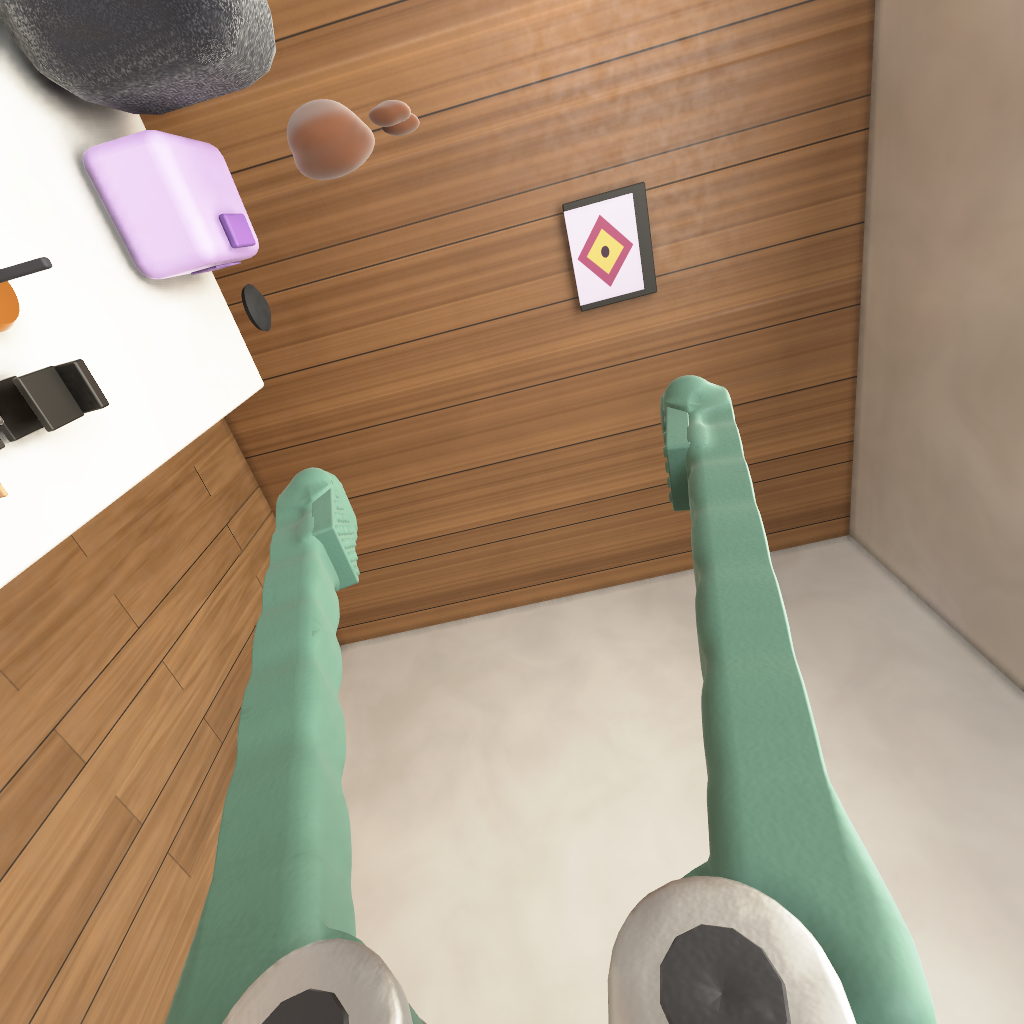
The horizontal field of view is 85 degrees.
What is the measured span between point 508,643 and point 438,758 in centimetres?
64.7

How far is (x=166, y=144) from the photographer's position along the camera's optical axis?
786mm

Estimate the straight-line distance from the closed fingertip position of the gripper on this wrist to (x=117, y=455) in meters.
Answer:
0.765

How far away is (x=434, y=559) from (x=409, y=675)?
0.559 m

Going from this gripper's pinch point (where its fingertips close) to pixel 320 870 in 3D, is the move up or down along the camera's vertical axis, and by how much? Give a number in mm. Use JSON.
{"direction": "down", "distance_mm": 58}

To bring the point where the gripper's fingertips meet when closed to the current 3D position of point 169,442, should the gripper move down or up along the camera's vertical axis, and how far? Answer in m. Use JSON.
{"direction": "up", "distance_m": 0.088}

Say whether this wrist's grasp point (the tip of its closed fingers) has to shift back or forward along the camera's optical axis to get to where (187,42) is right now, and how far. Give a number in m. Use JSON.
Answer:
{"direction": "forward", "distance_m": 0.535}

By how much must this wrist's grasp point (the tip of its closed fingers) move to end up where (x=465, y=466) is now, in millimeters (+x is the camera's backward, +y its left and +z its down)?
(-2349, 206, -188)

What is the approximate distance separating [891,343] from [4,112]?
250.2 centimetres

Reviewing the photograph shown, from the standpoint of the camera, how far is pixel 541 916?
1626 mm

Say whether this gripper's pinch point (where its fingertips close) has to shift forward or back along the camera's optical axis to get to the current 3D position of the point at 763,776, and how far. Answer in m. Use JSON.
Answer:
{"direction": "back", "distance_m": 0.113}

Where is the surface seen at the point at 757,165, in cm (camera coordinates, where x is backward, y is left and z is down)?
(-200.7, -87.9, -124.1)

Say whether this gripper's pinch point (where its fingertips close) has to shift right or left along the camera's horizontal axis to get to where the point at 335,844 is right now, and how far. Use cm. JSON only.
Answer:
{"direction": "left", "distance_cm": 2.0}

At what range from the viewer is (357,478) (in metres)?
2.532

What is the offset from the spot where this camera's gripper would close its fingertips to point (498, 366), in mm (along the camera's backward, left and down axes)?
(-2142, 53, -584)

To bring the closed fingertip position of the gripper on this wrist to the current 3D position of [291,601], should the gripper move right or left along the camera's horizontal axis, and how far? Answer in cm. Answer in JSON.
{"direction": "left", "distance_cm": 4.2}

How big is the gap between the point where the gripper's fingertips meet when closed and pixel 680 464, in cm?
5.9

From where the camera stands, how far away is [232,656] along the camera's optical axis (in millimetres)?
2071

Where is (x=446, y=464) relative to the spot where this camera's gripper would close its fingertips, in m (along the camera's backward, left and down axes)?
(-2.341, 0.290, -0.197)

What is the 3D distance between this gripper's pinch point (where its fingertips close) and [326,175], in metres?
0.895
